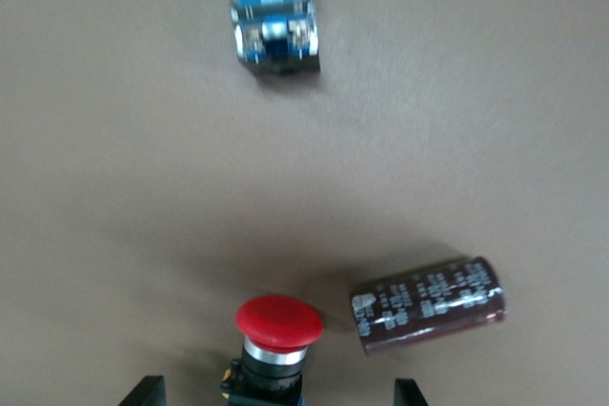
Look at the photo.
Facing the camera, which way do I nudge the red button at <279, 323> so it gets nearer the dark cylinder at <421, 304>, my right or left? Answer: Left
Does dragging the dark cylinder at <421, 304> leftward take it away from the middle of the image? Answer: No
